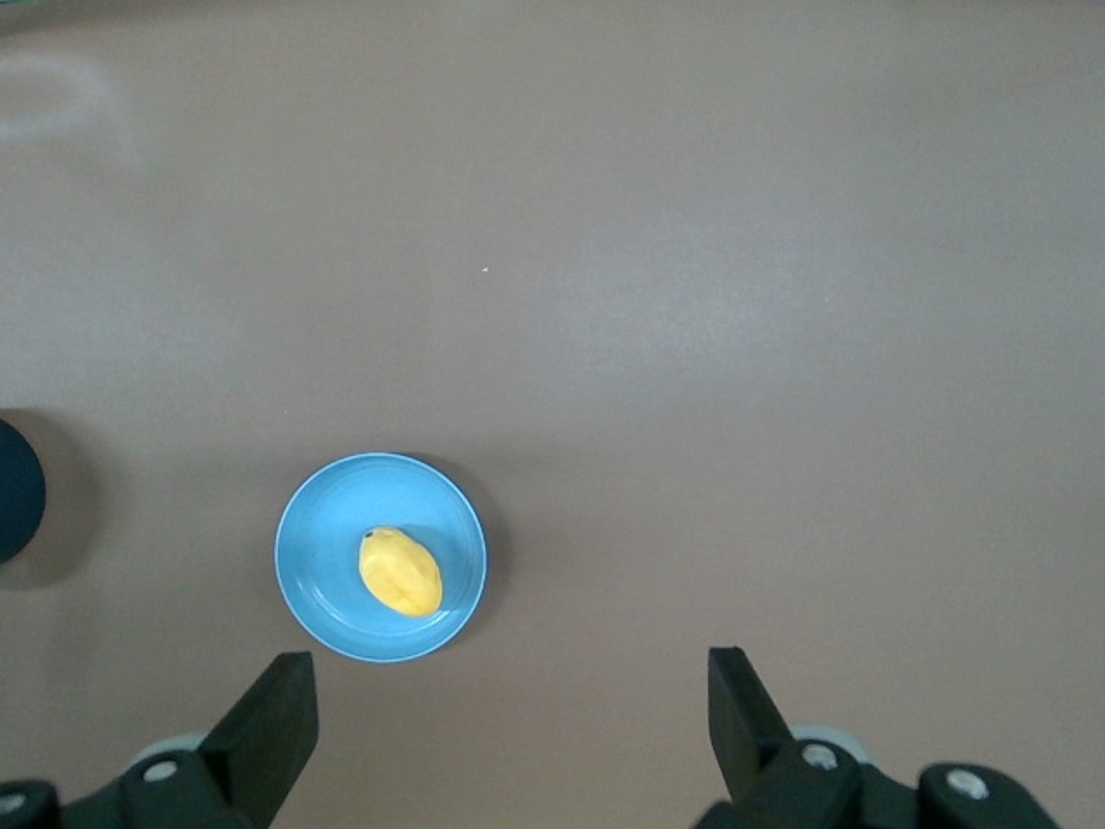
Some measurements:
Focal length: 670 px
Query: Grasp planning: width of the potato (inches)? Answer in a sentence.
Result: The real-world width of the potato is close to 2.4 inches.
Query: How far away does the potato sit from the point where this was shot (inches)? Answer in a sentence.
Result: The distance from the camera to the potato comes out to 23.0 inches.
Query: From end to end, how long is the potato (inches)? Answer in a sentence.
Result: The actual length of the potato is close to 3.6 inches.
